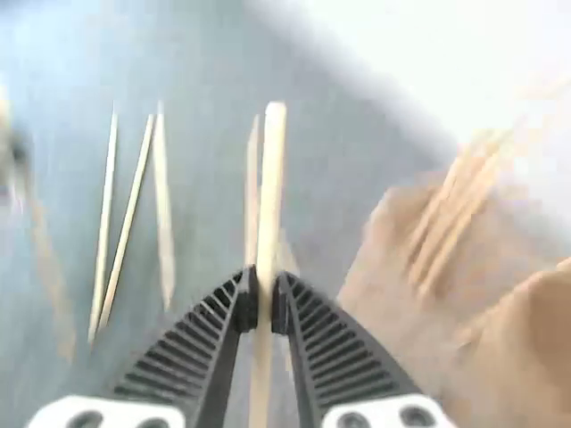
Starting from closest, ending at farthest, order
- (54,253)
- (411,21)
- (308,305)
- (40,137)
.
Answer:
(308,305) → (54,253) → (40,137) → (411,21)

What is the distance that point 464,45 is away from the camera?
0.431 meters

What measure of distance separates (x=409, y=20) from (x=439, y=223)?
23.9 centimetres

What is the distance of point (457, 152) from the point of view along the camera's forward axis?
19.22 inches

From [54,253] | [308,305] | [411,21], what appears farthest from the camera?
[411,21]

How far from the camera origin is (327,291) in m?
0.350

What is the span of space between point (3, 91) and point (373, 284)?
42.1 cm

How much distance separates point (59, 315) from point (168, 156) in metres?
0.181

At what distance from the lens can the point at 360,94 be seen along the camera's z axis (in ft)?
1.735

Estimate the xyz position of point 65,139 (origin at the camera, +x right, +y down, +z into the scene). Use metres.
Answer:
(-0.226, -0.074, 0.398)

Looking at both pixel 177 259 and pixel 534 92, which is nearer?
pixel 177 259

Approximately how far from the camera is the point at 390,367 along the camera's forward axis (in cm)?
8.9

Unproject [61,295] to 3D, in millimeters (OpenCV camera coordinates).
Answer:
(-182, 63, 315)

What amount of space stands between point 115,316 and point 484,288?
1.077 feet

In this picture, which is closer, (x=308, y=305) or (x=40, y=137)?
(x=308, y=305)

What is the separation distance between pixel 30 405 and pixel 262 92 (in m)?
0.390

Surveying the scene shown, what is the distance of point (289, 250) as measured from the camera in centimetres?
37.0

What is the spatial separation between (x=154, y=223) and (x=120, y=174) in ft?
0.221

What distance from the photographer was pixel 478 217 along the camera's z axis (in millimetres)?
437

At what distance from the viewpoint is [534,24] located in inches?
14.57

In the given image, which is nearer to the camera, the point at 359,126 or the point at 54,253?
the point at 54,253

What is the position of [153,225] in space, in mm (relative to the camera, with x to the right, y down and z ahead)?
(-127, 9, 363)

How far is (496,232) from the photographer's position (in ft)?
1.409
